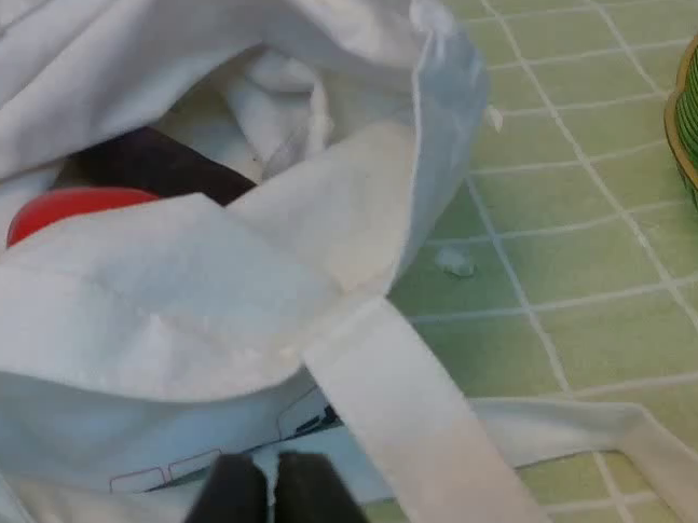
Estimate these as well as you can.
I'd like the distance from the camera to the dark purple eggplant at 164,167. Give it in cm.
approx. 33.9 cm
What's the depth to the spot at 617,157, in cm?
approx. 39.9 cm
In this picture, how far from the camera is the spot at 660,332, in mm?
approx. 332 mm
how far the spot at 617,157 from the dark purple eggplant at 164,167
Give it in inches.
approx. 7.1 in
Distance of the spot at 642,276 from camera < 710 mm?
yes
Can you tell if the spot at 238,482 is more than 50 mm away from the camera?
yes
